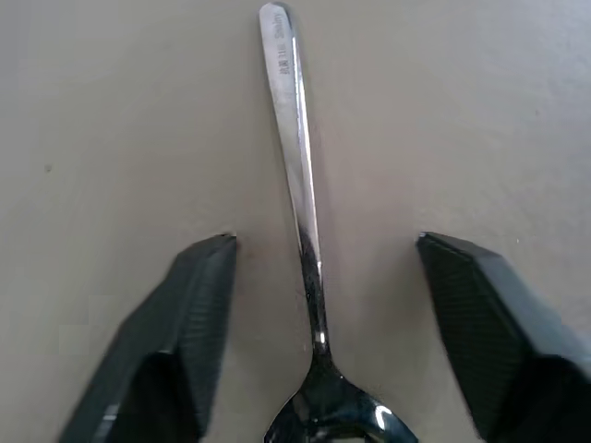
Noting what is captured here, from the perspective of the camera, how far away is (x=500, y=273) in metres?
0.070

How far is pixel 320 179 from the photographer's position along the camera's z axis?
0.104m

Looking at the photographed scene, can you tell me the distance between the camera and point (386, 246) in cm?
10.1

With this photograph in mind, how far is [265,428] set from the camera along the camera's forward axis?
9.0cm

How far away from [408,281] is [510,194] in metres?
0.039

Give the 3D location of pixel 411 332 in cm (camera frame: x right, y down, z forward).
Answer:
(2.9, 2.9, 9.5)

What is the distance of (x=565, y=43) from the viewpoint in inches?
4.53

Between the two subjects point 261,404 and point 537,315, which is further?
point 261,404

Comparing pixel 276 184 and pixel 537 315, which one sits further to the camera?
pixel 276 184

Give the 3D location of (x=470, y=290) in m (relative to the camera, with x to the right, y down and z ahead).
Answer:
(0.034, 0.014, 0.073)

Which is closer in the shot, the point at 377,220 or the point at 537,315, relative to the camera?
the point at 537,315

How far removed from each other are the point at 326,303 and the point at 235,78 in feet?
0.246

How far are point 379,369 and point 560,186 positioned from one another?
0.238 ft

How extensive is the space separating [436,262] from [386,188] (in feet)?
0.086

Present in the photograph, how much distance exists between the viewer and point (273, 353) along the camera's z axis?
9.4 centimetres

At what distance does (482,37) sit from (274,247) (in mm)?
95

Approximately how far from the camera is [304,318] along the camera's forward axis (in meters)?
0.097

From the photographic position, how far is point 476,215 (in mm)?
103

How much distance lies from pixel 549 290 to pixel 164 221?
10.8 cm

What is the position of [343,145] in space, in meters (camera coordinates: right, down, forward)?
(0.012, -0.022, 0.107)

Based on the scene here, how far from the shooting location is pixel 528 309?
0.063 meters
